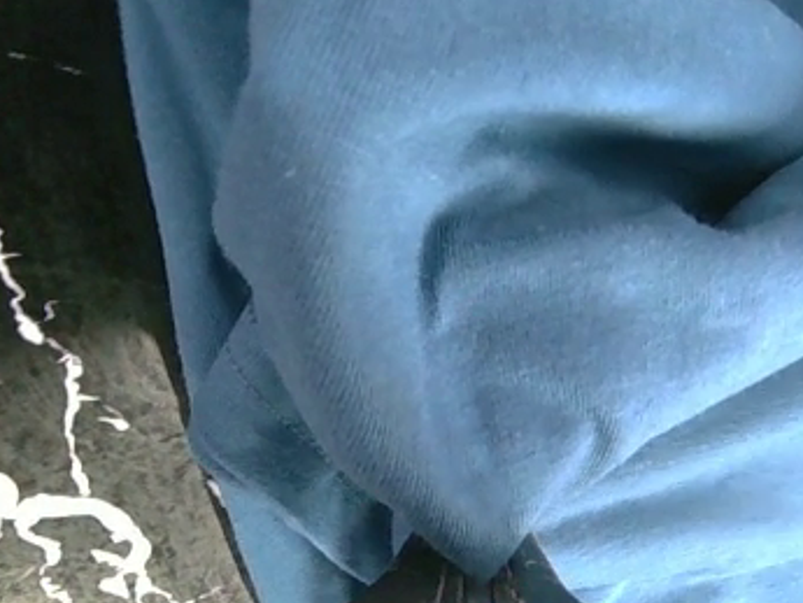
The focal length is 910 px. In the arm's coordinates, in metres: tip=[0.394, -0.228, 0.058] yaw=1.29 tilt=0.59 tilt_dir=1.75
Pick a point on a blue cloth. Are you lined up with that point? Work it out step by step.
Blue cloth: pixel (748, 233)
Where the gripper would land: (368, 388)
Gap right in the image ≈ 0.036 m
Gap up in the image ≈ 0.048 m
Image right, in the arm's axes = (cos(yaw), sin(yaw)) = (cos(1.29), sin(1.29)) = (0.277, 0.961)
Image up, in the arm's axes = (-sin(yaw), cos(yaw)) = (-0.961, 0.277)
Move = gap right * image right + gap up * image up = 0.036 * (0.277, 0.961) + 0.048 * (-0.961, 0.277) = (-0.036, 0.048) m
Goal = tip + move = (0.394, -0.228) + (-0.036, 0.048) = (0.358, -0.180) m
Length of the move = sqrt((-0.036)^2 + 0.048^2) = 0.060 m
Lined up (within 0.02 m)? 0.060 >= 0.02, so no
